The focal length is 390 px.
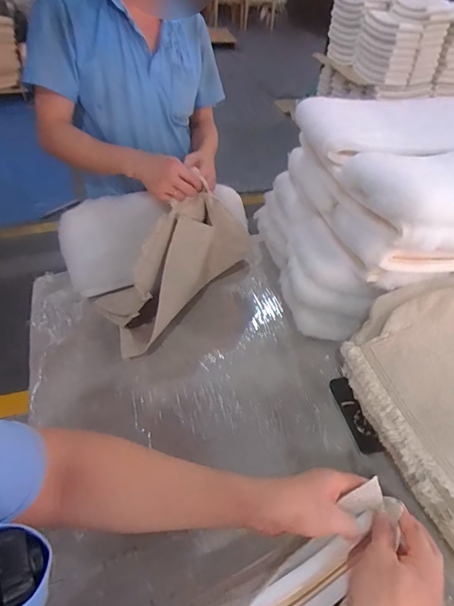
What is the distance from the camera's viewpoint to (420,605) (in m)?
0.376

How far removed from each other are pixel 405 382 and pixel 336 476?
27.7 centimetres

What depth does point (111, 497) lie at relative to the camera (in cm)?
40.4

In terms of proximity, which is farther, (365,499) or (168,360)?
(168,360)

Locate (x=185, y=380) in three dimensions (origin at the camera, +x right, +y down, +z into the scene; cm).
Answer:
(-8.7, 15.9, 81.6)

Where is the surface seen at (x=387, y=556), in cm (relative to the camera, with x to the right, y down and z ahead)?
(16.9, 26.7, 41.6)

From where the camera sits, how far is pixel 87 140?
84.2 centimetres

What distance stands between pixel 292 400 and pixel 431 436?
273 mm

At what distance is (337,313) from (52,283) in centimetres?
73.0

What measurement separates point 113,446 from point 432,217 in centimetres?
56.6

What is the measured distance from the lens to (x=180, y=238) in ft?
2.981

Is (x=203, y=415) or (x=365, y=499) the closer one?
(x=365, y=499)

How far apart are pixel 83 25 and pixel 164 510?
91.0cm

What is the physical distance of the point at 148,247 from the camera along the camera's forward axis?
0.786 m

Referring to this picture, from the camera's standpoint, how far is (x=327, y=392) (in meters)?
0.822

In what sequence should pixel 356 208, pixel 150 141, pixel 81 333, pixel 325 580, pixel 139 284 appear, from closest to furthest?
pixel 325 580 → pixel 356 208 → pixel 139 284 → pixel 81 333 → pixel 150 141

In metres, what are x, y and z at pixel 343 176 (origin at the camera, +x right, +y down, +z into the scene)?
(0.223, -0.241, 0.753)

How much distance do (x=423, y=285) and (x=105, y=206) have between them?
2.411ft

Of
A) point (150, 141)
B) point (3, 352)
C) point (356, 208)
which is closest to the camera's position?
point (356, 208)

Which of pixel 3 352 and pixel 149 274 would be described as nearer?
pixel 149 274

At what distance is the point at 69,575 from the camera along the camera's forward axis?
59.9cm

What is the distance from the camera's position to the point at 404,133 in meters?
0.852

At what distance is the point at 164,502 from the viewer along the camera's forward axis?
0.415m
